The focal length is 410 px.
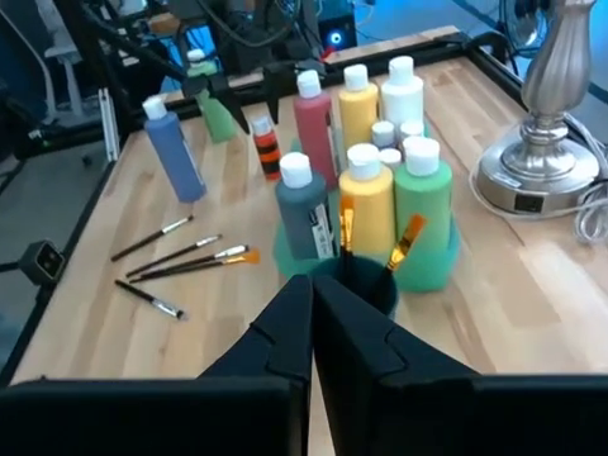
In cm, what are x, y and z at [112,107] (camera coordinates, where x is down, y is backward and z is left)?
(-25.3, -83.0, 40.2)

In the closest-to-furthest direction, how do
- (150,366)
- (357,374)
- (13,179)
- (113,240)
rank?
(357,374) → (150,366) → (113,240) → (13,179)

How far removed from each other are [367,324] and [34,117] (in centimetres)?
107.8

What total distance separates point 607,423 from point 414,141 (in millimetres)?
341

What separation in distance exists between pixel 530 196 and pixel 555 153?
5.8 cm

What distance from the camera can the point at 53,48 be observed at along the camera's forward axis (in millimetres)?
1989

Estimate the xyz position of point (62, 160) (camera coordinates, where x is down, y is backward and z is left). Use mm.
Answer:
(-490, -2852, 1748)

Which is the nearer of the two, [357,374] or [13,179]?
[357,374]

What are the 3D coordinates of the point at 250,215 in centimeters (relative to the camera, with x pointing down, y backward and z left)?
(-1.7, -59.2, 7.9)

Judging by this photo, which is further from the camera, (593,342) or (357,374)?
(593,342)

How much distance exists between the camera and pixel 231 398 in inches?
1.31

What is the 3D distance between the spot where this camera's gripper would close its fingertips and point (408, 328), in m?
0.332

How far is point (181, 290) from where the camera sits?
0.507m

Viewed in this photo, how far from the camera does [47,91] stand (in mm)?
2538

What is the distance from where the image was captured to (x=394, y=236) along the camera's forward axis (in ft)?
1.347

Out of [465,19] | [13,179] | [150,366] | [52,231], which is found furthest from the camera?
[465,19]

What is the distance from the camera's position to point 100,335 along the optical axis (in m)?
0.476

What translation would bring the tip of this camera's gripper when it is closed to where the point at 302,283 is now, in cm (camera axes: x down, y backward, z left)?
(-0.5, 1.3, 0.4)

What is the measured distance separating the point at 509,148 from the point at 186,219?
0.447 meters

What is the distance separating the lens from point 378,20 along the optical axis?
3.643m

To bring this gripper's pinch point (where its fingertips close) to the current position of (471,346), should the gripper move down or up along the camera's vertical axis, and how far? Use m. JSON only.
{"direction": "down", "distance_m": 0.092}

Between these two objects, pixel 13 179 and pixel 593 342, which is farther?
pixel 13 179

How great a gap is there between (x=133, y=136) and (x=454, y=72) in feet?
2.207

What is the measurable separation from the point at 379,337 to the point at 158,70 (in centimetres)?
87.0

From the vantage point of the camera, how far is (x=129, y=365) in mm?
437

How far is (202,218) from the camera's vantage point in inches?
23.95

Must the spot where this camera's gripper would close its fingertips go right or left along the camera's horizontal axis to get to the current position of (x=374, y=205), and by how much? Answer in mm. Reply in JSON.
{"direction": "right", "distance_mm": 58}
